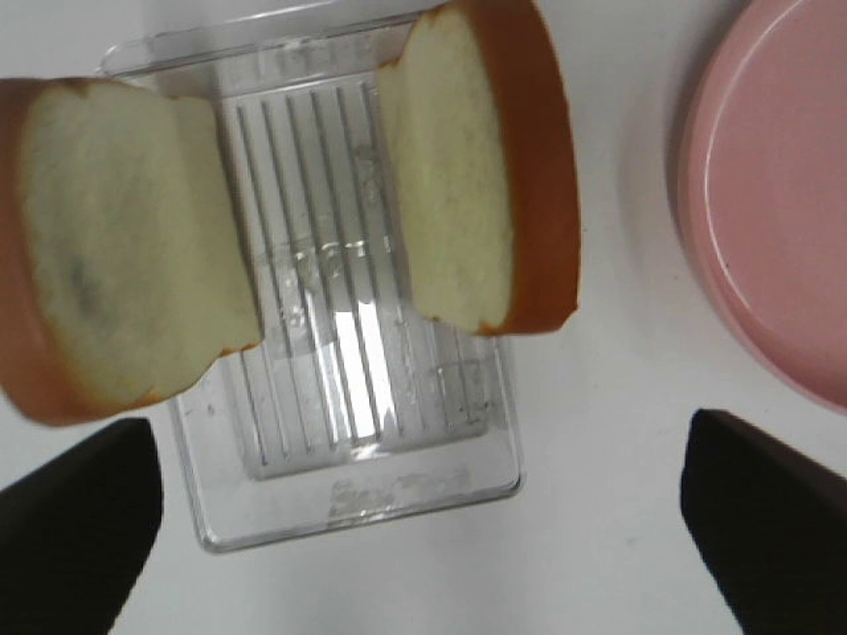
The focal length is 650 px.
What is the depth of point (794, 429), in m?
0.310
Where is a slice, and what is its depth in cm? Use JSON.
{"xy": [125, 283], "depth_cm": 19.7}
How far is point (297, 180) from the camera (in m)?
0.303
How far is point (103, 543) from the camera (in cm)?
10.1
